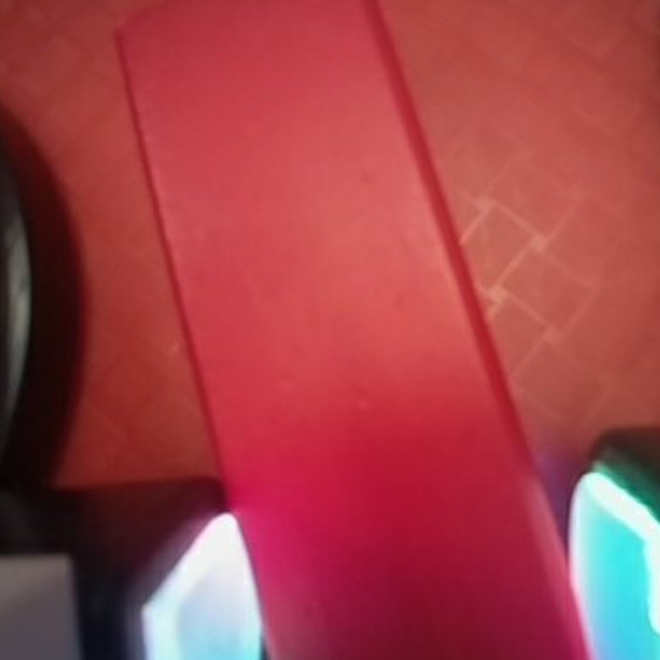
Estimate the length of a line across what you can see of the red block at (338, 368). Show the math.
Actual span ≈ 2.8 cm
Endpoints: (206, 405), (484, 329)
Span in pixels = √((484 - 206)² + (405 - 329)²) = 288 px
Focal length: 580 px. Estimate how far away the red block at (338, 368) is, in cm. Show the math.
Depth = focal length · actual span / span in pixels = 580 · 2.8 / 288 = 5.6 cm
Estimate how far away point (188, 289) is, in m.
0.056
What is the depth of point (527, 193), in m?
0.071
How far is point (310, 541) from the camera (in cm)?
5.8
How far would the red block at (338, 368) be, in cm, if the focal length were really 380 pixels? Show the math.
Depth = focal length · actual span / span in pixels = 380 · 2.8 / 288 = 3.7 cm
